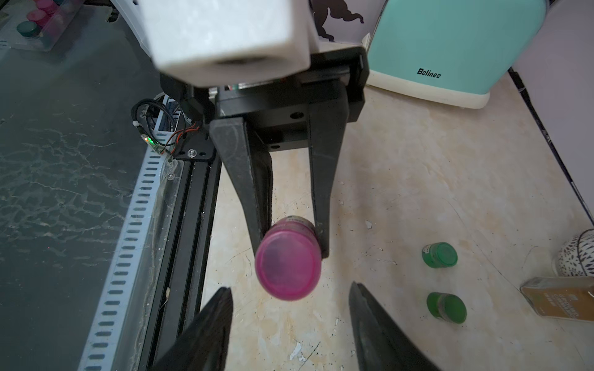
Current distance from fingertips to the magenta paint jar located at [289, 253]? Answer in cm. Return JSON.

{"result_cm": 1.8}

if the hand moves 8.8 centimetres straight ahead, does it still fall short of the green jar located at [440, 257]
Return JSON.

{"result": true}

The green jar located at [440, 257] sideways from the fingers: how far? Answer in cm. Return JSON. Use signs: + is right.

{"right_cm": 22.3}

